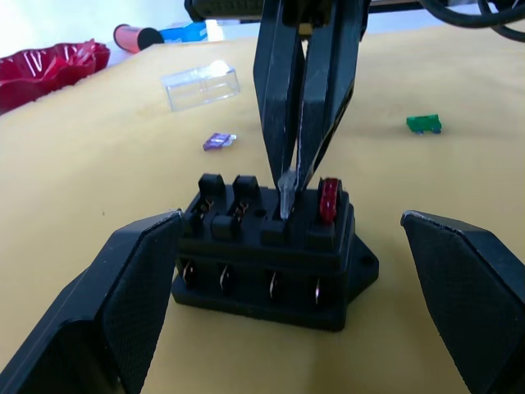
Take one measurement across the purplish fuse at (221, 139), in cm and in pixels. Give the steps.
True size: about 2.2 cm
Edges: (204, 142), (235, 138)
Size in the image = sqrt((235 - 204)^2 + (142 - 138)^2) = 31 px
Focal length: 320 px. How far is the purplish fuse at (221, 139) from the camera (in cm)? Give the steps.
Depth = focal length * true size / size in the image = 320 * 2.2 / 31 = 22.7 cm
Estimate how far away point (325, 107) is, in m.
0.10
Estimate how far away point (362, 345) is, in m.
0.10
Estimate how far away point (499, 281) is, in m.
0.06
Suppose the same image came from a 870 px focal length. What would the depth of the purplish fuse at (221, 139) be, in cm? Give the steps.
Depth = focal length * true size / size in the image = 870 * 2.2 / 31 = 61.7 cm
